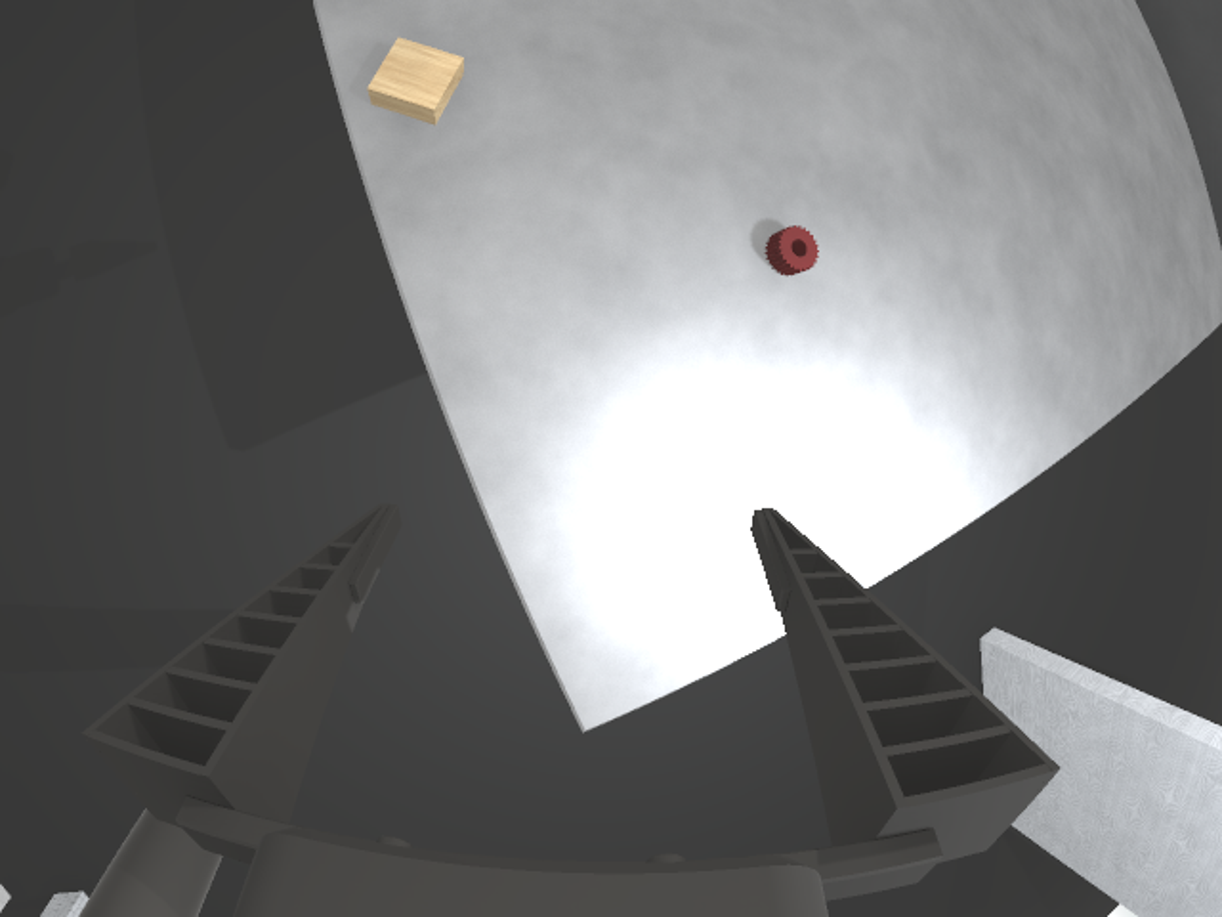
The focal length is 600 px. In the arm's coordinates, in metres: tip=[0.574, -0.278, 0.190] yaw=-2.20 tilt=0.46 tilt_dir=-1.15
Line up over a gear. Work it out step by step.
Gear: at (783, 255)
Going straight down, the gripper lands at: (524, 462)
Offset right in the image: about 0.131 m
Offset up in the image: about 0.108 m
Image right, in the arm's axes = (cos(yaw), sin(yaw)) = (cos(-2.20), sin(-2.20)) = (-0.589, -0.808)
Image up, in the arm's axes = (-sin(yaw), cos(yaw)) = (0.808, -0.589)
Move = offset right * image right + offset up * image up = 0.131 * (-0.589, -0.808) + 0.108 * (0.808, -0.589) = (0.010, -0.169) m
Goal = tip + move = (0.574, -0.278) + (0.010, -0.169) = (0.584, -0.447) m
Distance to move = sqrt(0.010^2 + (-0.169)^2) = 0.169 m
Lined up to begin with (within 0.02 m)? 0.169 >= 0.02, so no
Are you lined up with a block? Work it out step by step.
Block: at (417, 81)
Going straight down, the gripper lands at: (524, 462)
Offset right in the image: about -0.059 m
Offset up in the image: about 0.186 m
Image right, in the arm's axes = (cos(yaw), sin(yaw)) = (cos(-2.20), sin(-2.20)) = (-0.589, -0.808)
Image up, in the arm's axes = (-sin(yaw), cos(yaw)) = (0.808, -0.589)
Move = offset right * image right + offset up * image up = -0.059 * (-0.589, -0.808) + 0.186 * (0.808, -0.589) = (0.185, -0.062) m
Goal = tip + move = (0.574, -0.278) + (0.185, -0.062) = (0.759, -0.340) m
Distance to move = sqrt(0.185^2 + (-0.062)^2) = 0.195 m
Lined up (within 0.02 m)? 0.195 >= 0.02, so no
